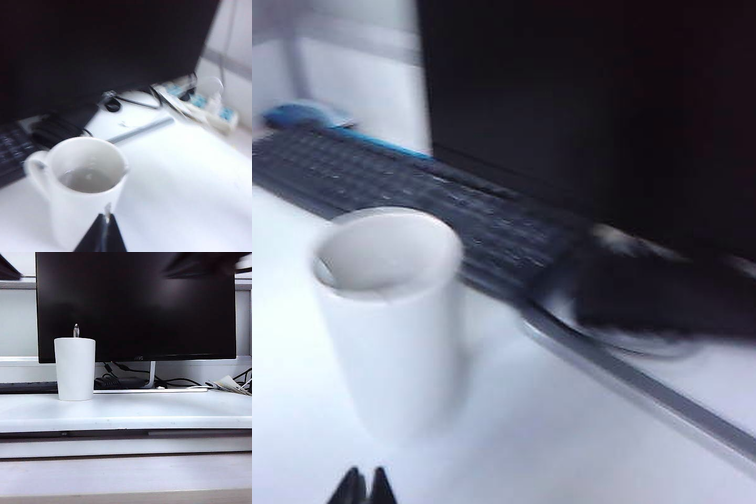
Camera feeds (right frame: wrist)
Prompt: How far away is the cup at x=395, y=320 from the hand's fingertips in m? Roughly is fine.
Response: 0.19

